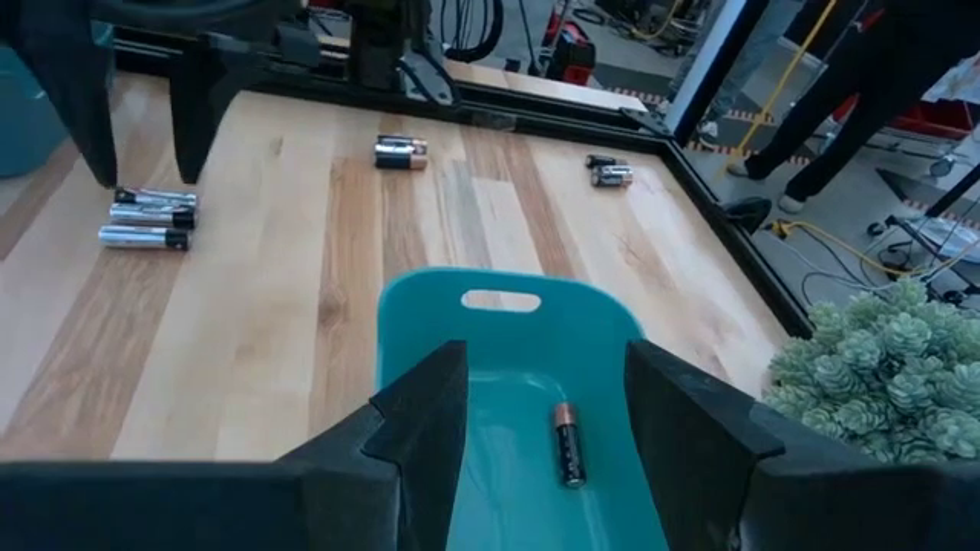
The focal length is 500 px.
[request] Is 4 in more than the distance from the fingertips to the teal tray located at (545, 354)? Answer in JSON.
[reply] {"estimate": false}
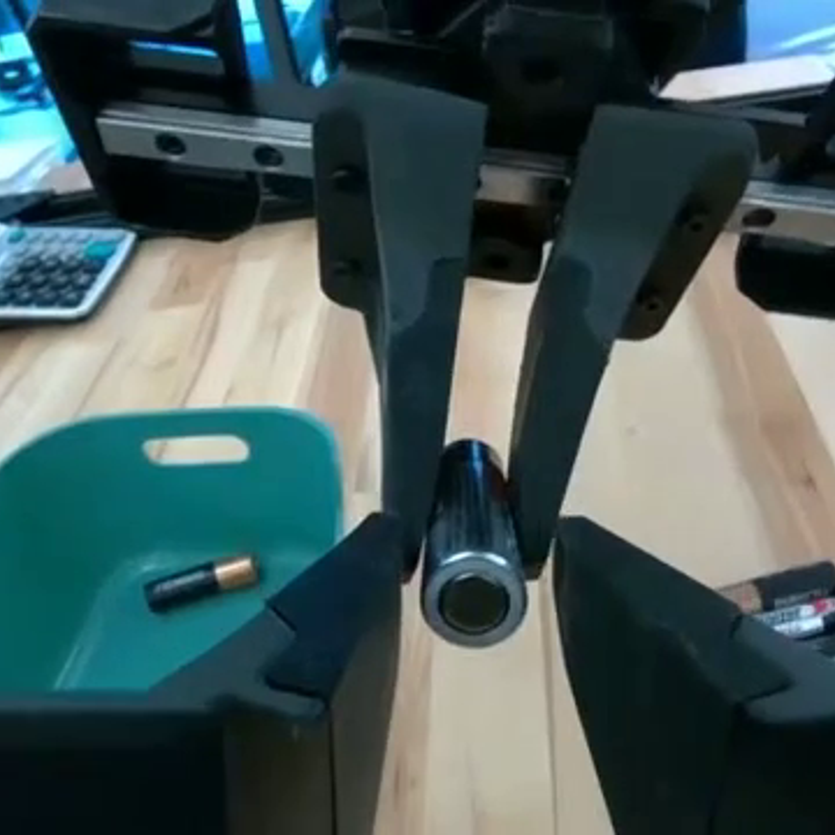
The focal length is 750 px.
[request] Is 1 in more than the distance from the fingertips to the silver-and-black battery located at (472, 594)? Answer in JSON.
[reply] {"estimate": true}
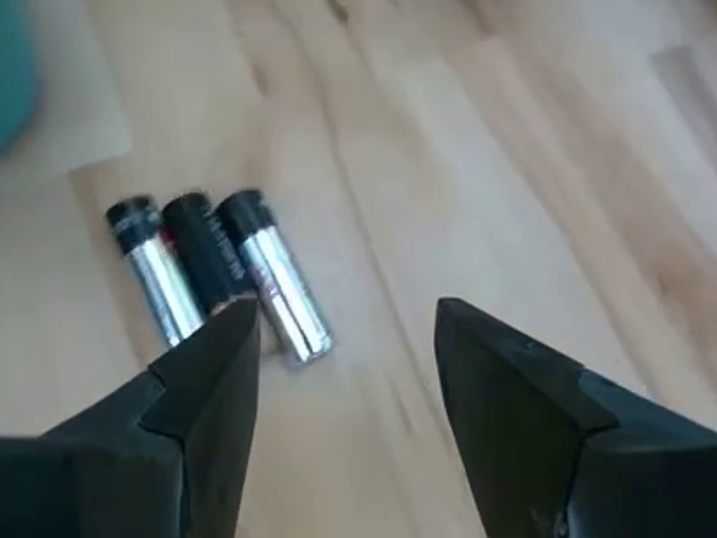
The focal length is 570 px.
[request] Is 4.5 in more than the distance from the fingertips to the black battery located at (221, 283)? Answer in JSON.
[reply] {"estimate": true}
